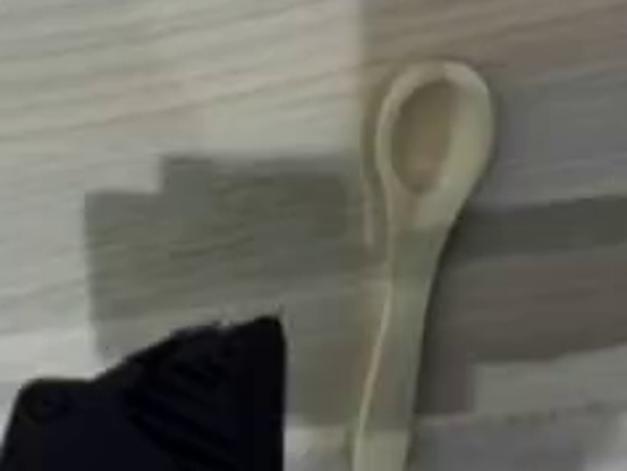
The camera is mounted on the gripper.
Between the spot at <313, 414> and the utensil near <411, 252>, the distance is 0.051 m.
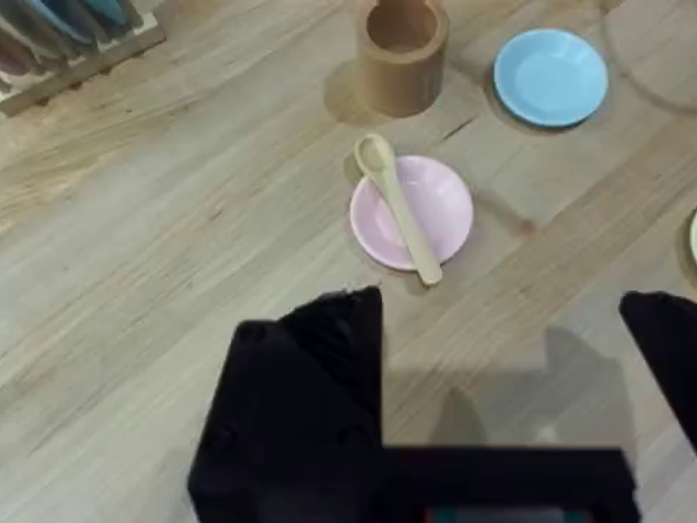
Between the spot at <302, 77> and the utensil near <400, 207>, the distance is 0.132 m.
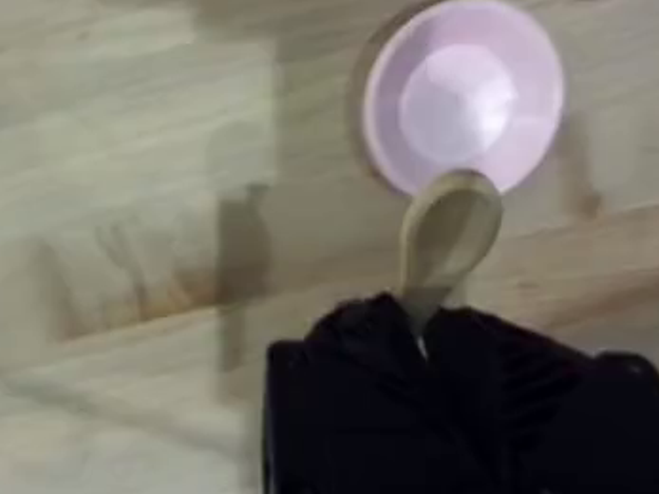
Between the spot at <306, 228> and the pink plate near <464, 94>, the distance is 0.083 m.
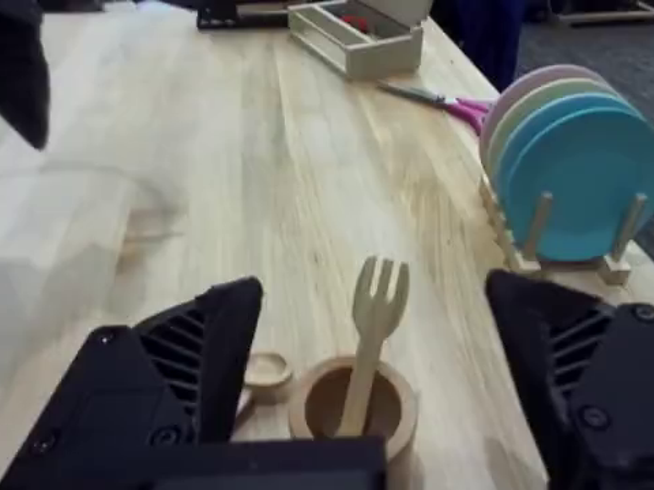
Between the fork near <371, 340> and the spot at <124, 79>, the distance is 0.542 m.
